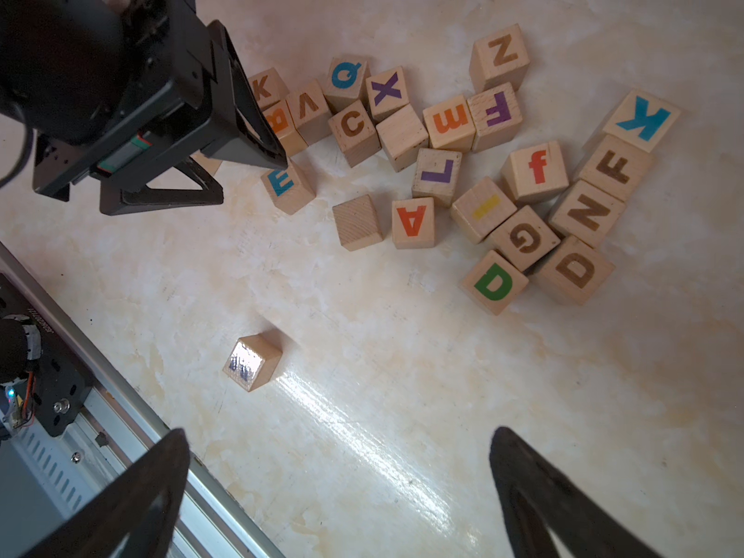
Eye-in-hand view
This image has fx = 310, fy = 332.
You point straight at the light-wood letter block at pixel (481,210) after moving 10 cm to the right and 3 cm up.
The along-axis distance from the fingertips to the light-wood letter block at pixel (481,210) works out to 14 cm.
